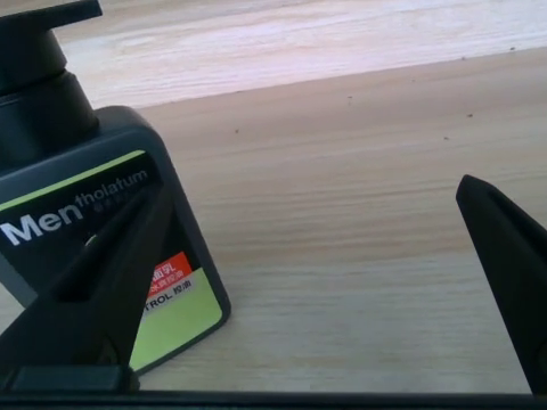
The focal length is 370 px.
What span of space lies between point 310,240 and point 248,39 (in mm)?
289

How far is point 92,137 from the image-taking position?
4.64 inches

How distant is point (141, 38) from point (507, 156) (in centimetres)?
38.7

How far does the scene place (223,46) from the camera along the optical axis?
41.4cm

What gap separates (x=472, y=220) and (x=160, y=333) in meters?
0.126

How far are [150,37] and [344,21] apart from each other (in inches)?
8.41

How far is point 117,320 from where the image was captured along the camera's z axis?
0.082 meters

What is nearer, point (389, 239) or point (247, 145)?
point (389, 239)

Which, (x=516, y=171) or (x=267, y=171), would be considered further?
(x=267, y=171)

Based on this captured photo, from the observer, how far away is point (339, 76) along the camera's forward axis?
16.39 inches

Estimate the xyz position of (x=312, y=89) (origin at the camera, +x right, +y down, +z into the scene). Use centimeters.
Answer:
(4.3, -12.4, 39.8)

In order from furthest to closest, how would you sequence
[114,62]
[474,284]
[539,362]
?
[114,62] > [474,284] > [539,362]

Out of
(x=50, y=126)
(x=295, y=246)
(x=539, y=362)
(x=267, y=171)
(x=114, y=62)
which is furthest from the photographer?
(x=114, y=62)

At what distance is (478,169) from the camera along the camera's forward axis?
22.4cm

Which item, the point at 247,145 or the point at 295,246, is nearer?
the point at 295,246

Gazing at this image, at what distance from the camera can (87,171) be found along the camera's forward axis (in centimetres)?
11.8

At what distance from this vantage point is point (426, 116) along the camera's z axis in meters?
0.293

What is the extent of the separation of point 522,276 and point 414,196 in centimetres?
13.6

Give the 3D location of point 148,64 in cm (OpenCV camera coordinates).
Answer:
(-14.4, -16.3, 43.7)

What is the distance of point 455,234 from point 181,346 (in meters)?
0.142

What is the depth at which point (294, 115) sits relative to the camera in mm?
349

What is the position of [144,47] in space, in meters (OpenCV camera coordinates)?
(-0.146, -0.179, 0.427)

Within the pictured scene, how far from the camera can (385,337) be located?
0.478 feet
